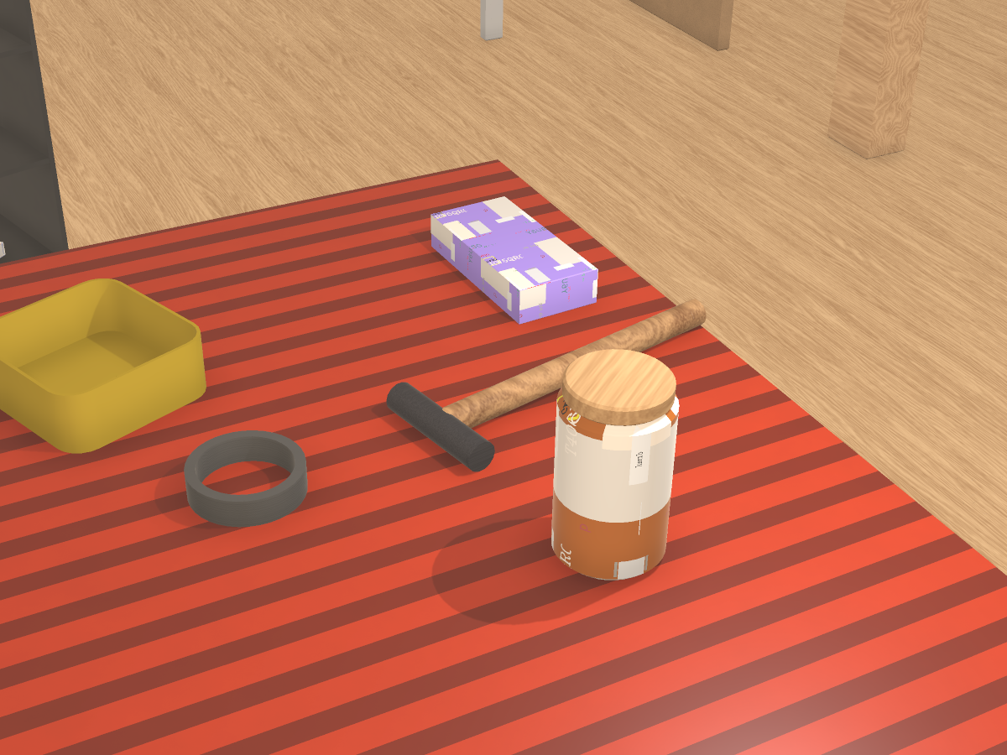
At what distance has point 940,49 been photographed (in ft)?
14.491

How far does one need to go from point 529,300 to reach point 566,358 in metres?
0.107

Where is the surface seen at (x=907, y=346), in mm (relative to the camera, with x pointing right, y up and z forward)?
(800, 61, 3030)

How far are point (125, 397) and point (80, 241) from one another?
223.0cm

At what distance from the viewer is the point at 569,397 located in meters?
1.042

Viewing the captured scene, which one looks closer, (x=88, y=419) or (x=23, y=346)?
(x=88, y=419)

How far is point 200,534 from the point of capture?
114.2 cm

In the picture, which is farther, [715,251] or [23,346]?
[715,251]

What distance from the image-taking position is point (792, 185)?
11.940 feet

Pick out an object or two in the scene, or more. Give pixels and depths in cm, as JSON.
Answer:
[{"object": "box", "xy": [513, 259], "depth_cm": 143.3}]

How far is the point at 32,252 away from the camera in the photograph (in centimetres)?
251.8

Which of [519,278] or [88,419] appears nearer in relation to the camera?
[88,419]

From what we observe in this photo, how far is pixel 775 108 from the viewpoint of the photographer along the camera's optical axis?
13.224 feet

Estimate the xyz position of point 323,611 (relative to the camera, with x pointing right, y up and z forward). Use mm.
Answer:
(-126, -164, 1073)

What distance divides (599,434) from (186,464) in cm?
34.1

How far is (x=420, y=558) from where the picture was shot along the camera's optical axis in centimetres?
112.3

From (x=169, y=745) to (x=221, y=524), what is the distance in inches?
8.77

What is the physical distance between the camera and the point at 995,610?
3.557 feet
